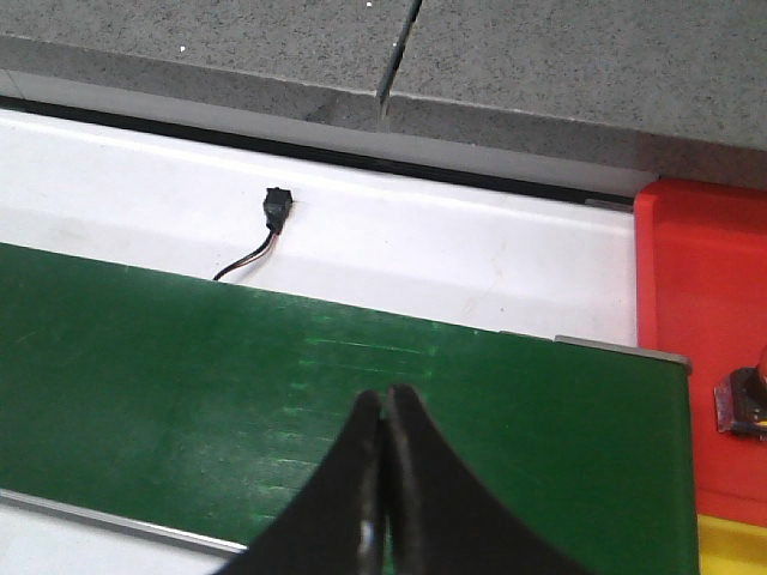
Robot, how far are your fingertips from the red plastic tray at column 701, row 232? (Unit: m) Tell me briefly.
I estimate 0.448 m.
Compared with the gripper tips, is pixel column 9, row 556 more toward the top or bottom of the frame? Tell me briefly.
Pixel column 9, row 556 is closer to the bottom edge than the gripper tips.
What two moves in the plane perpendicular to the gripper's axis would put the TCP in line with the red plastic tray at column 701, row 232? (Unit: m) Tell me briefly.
Shift 0.253 m right and 0.066 m down.
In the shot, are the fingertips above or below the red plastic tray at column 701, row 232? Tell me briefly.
The fingertips appear below the red plastic tray at column 701, row 232 in the shot.
